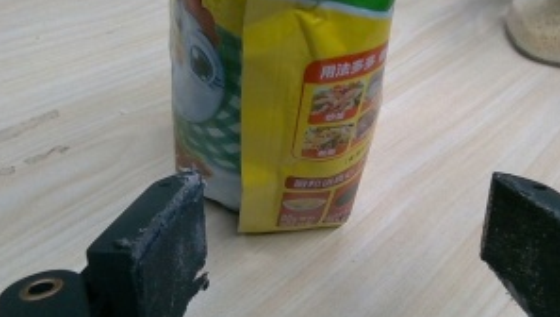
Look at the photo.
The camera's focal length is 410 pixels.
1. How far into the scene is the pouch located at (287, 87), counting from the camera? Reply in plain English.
Close to 0.117 m.
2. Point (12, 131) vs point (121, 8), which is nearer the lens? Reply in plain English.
Point (12, 131).
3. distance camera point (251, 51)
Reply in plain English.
Approximately 0.110 m.
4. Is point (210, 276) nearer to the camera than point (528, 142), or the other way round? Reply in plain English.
Closer: point (210, 276)
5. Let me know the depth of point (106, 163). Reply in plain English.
The depth is 0.196 m.
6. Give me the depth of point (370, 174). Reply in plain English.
That's 0.201 m.
